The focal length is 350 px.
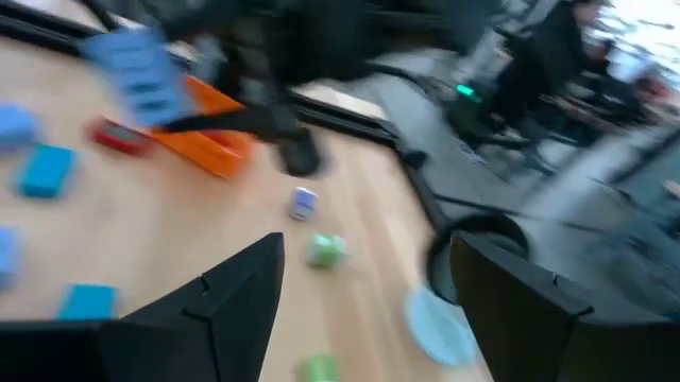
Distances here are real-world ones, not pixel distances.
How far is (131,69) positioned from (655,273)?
3.45 m

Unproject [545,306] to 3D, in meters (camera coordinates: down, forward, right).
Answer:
(0.022, 0.064, 0.039)

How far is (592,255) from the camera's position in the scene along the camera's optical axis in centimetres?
282.8

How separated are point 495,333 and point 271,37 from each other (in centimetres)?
21.5

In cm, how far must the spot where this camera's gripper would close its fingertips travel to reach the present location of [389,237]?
44.4

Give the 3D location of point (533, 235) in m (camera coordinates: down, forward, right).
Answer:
(0.375, 2.759, 1.572)

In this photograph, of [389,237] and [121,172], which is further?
[389,237]

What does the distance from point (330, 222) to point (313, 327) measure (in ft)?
0.56

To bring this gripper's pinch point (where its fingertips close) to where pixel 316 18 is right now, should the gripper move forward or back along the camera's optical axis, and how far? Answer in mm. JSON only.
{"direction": "forward", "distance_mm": 95}

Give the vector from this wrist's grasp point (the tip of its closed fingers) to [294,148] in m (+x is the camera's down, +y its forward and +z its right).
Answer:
(-0.048, 0.140, -0.042)

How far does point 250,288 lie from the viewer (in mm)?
76

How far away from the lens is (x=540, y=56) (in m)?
2.89

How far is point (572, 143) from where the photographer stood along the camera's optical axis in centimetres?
325.5

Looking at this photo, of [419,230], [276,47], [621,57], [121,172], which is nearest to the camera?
[276,47]

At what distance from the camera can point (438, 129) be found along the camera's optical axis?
137.29 inches

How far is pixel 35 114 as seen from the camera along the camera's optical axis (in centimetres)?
41.2

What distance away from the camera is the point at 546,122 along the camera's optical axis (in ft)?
10.32

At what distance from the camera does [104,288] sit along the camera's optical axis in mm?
295

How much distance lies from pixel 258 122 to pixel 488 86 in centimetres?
363.6

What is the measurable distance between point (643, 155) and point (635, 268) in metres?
2.26

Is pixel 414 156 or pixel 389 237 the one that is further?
pixel 414 156

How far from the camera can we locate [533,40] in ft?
9.39

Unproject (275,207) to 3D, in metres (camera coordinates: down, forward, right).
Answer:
(0.026, 0.480, -0.087)

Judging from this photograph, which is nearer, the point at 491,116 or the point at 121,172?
the point at 121,172

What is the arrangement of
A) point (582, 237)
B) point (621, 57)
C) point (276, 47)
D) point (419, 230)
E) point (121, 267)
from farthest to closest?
point (621, 57) > point (582, 237) > point (419, 230) > point (121, 267) > point (276, 47)

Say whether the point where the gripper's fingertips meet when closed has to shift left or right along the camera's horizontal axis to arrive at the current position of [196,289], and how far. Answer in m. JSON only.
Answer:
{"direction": "left", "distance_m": 0.039}

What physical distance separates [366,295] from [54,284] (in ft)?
1.04
